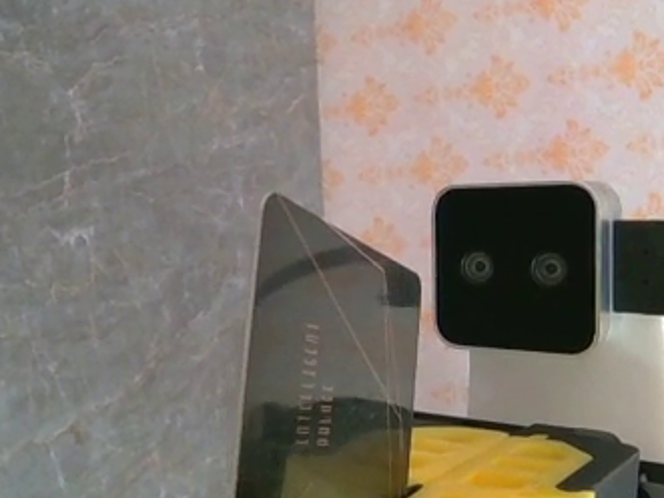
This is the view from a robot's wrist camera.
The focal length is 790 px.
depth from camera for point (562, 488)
13 cm
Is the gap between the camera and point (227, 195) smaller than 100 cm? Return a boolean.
True
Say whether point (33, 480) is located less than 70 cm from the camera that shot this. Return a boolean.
True
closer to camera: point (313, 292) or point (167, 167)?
Point (313, 292)
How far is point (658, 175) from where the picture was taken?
69 cm
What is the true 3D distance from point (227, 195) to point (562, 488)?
45 cm
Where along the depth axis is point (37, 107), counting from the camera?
38 cm
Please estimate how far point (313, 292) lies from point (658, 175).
66 cm
